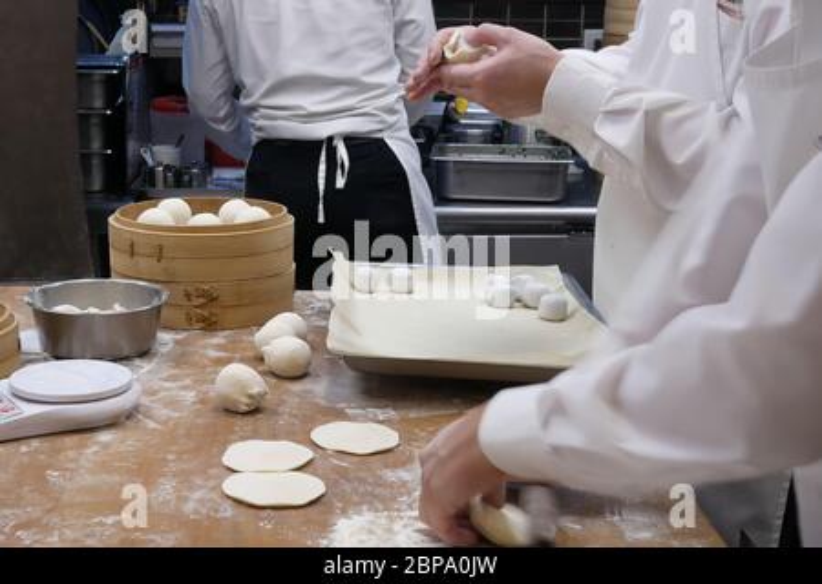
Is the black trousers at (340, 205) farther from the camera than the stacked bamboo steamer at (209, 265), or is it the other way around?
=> black trousers
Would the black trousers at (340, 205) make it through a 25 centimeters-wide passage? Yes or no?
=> No.
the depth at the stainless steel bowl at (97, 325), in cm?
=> 217.9
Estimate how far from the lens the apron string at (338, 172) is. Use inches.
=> 122.8
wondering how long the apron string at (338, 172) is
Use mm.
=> 173
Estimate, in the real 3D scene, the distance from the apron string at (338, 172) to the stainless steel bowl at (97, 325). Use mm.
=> 1023
